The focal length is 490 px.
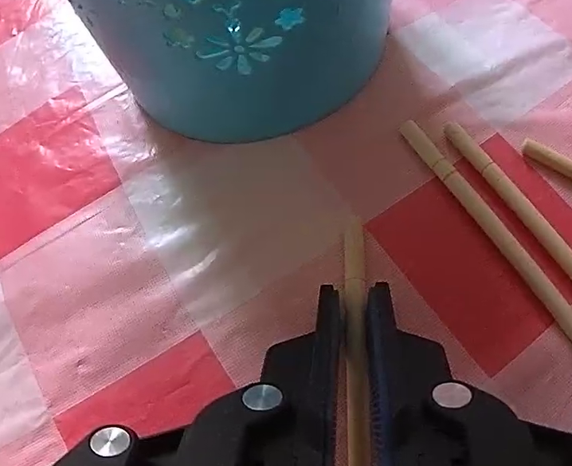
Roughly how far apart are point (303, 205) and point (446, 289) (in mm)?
49

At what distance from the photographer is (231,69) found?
124mm

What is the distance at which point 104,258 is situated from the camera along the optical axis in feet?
0.484

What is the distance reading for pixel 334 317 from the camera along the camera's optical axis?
0.361 ft

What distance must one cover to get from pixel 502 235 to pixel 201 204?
0.298ft

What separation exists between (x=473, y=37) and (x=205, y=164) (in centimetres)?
10.9

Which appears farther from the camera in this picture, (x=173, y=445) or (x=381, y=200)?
(x=381, y=200)

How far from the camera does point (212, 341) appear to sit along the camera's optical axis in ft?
0.439

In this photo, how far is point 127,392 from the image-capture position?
0.130 metres

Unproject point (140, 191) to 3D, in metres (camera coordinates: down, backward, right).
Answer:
(-0.013, -0.156, -0.048)

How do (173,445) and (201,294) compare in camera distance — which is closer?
(173,445)

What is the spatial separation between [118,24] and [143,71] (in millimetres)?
21

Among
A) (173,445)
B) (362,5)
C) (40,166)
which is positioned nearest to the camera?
(173,445)

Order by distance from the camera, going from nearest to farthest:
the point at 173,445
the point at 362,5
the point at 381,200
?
the point at 173,445 → the point at 362,5 → the point at 381,200

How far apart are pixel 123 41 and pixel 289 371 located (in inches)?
3.62

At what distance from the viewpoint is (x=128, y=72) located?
13.7 cm

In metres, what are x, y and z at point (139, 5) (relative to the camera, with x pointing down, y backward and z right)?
(-0.051, -0.101, -0.035)

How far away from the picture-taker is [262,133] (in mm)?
154

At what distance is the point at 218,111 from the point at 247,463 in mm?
102

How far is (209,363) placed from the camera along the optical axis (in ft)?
0.432

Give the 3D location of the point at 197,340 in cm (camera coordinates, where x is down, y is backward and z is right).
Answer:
(3.0, -13.4, -2.5)

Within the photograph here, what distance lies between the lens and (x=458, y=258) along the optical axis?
13.4cm

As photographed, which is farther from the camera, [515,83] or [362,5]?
[515,83]
